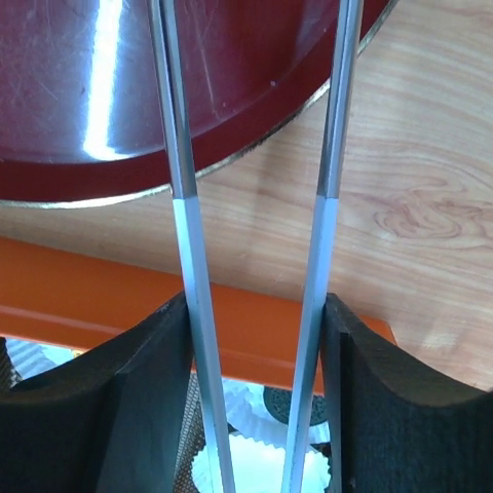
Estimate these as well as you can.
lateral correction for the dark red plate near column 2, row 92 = left
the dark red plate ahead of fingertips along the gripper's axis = 8.0 centimeters
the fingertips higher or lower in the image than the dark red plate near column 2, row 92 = lower
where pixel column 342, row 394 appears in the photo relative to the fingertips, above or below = below
